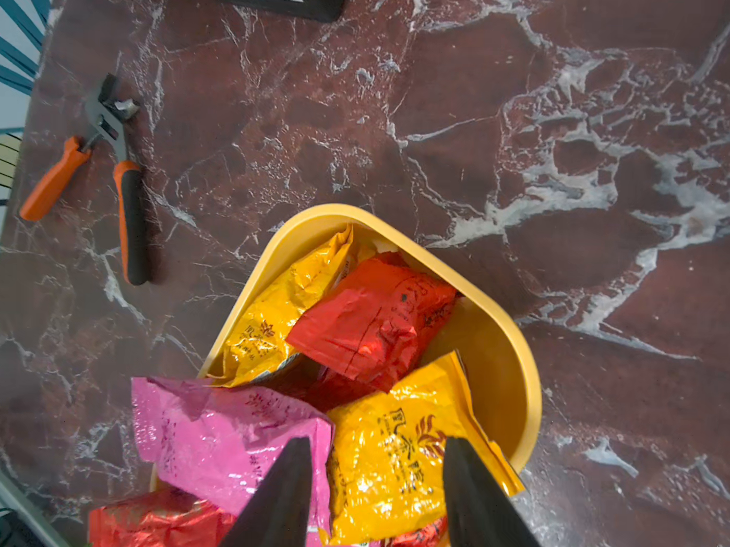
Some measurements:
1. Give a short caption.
A robot gripper reaches over a yellow container of colorful foil packets, with a hand tool lying nearby.
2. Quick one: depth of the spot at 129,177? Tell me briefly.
Along the camera's viewing axis, the spot at 129,177 is 33.2 centimeters out.
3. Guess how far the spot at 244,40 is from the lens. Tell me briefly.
The spot at 244,40 has a depth from the camera of 29.9 centimeters.
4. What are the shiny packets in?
A yellow container
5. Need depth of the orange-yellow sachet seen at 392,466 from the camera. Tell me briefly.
From the lens, the orange-yellow sachet seen at 392,466 is about 15.8 centimeters away.
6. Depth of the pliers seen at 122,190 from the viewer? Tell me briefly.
The pliers seen at 122,190 sits 33.1 centimeters from the camera.
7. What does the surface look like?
Reddish-brown marble with white veins
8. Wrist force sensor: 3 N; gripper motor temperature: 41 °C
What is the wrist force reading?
3 N
